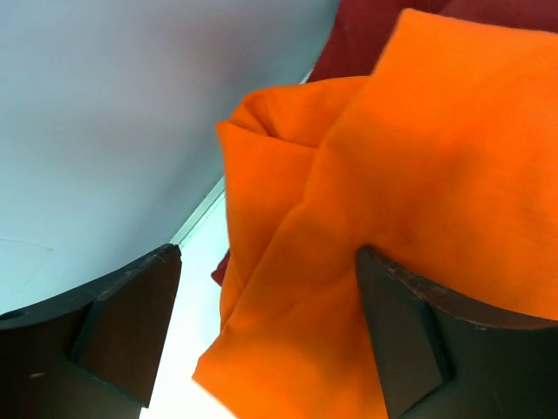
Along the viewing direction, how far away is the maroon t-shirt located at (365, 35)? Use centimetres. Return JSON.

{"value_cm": 17.5}

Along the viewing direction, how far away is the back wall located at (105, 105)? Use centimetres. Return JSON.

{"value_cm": 14.5}

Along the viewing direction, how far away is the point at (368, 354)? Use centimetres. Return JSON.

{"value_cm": 14.3}

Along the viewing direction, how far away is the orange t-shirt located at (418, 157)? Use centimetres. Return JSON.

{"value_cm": 12.7}

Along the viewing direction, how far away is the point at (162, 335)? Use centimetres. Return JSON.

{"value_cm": 13.0}

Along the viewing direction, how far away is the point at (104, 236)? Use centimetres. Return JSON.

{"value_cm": 22.0}

